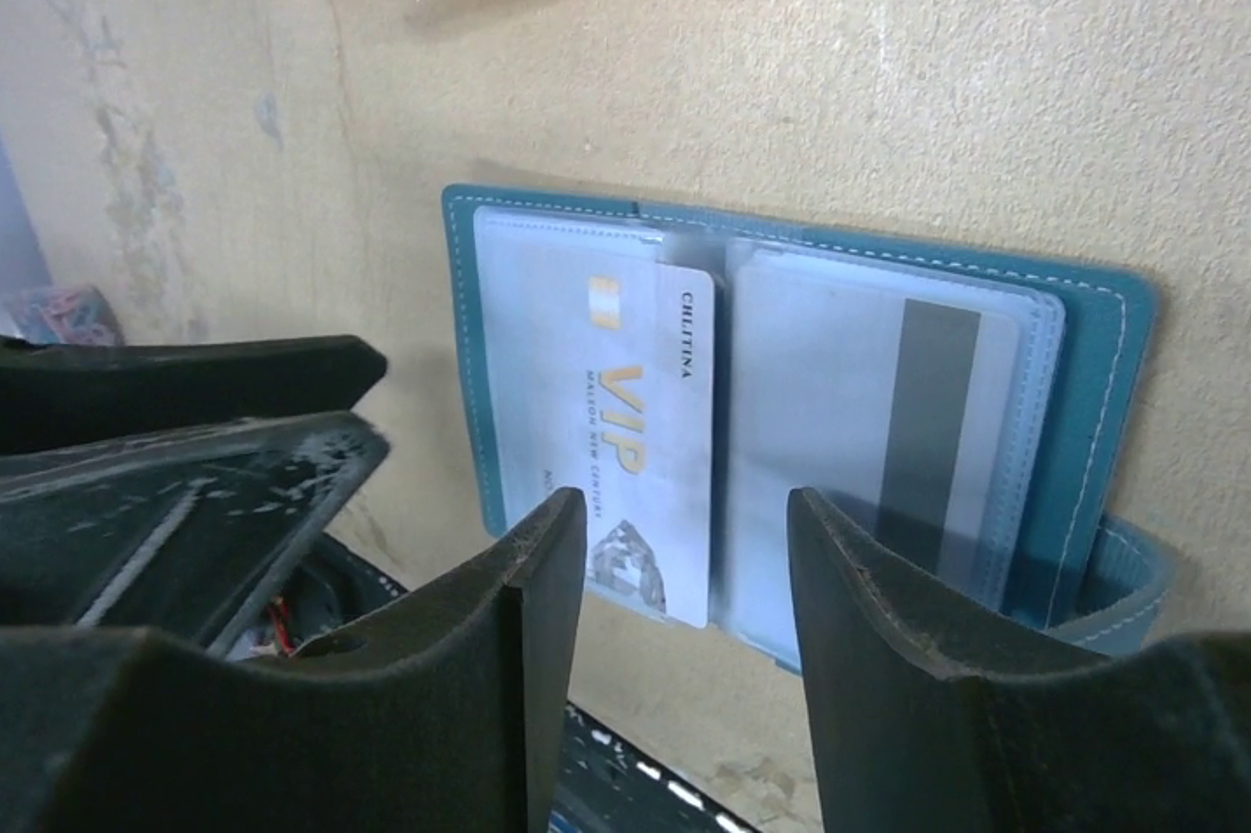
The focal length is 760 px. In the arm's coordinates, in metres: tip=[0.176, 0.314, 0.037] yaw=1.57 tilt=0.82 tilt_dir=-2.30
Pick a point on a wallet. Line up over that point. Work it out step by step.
Wallet: pixel (718, 360)
Where the gripper would land: (750, 466)
Error right in the image ≈ -0.007 m
Error up in the image ≈ 0.023 m
Image right, in the arm's axes = (cos(yaw), sin(yaw)) = (cos(1.57), sin(1.57)) = (0.001, 1.000)
Image up, in the arm's axes = (-sin(yaw), cos(yaw)) = (-1.000, 0.001)
Move = error right × image right + error up × image up = -0.007 × (0.001, 1.000) + 0.023 × (-1.000, 0.001) = (-0.023, -0.007) m
Target = tip + move = (0.176, 0.314) + (-0.023, -0.007) = (0.153, 0.307) m
Length of the move = √((-0.023)² + (-0.007)²) = 0.024 m
Already lined up (within 0.02 m)? 0.024 ≥ 0.02, so no
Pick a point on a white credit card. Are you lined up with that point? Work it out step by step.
White credit card: pixel (600, 316)
Where the gripper would land: (750, 466)
Error right in the image ≈ -0.038 m
Error up in the image ≈ 0.028 m
Image right, in the arm's axes = (cos(yaw), sin(yaw)) = (cos(1.57), sin(1.57)) = (0.001, 1.000)
Image up, in the arm's axes = (-sin(yaw), cos(yaw)) = (-1.000, 0.001)
Move = error right × image right + error up × image up = -0.038 × (0.001, 1.000) + 0.028 × (-1.000, 0.001) = (-0.028, -0.038) m
Target = tip + move = (0.176, 0.314) + (-0.028, -0.038) = (0.148, 0.276) m
Length of the move = √((-0.028)² + (-0.038)²) = 0.047 m
Lined up (within 0.02 m)? 0.047 ≥ 0.02, so no
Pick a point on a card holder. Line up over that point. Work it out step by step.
Card holder: pixel (1073, 309)
Where the gripper would land: (750, 466)
Error right in the image ≈ 0.058 m
Error up in the image ≈ 0.043 m
Image right, in the arm's axes = (cos(yaw), sin(yaw)) = (cos(1.57), sin(1.57)) = (0.001, 1.000)
Image up, in the arm's axes = (-sin(yaw), cos(yaw)) = (-1.000, 0.001)
Move = error right × image right + error up × image up = 0.058 × (0.001, 1.000) + 0.043 × (-1.000, 0.001) = (-0.043, 0.058) m
Target = tip + move = (0.176, 0.314) + (-0.043, 0.058) = (0.133, 0.372) m
Length of the move = √((-0.043)² + 0.058²) = 0.072 m
Already lined up (within 0.02 m)? 0.072 ≥ 0.02, so no
